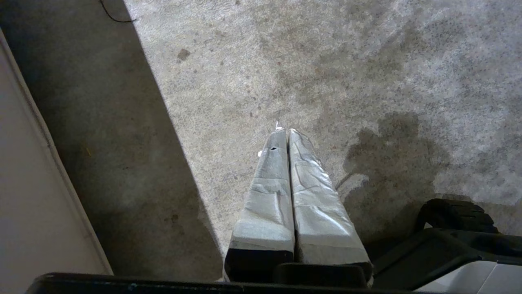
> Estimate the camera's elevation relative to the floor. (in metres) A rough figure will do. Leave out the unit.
0.51
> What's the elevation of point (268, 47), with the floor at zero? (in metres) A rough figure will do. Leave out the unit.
0.00
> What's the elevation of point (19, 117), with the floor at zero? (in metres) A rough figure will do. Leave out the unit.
0.18
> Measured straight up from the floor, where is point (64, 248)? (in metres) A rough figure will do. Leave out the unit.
0.20
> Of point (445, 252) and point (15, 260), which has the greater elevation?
point (15, 260)
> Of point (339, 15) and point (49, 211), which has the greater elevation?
point (49, 211)
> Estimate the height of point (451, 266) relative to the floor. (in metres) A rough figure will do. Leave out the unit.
0.24
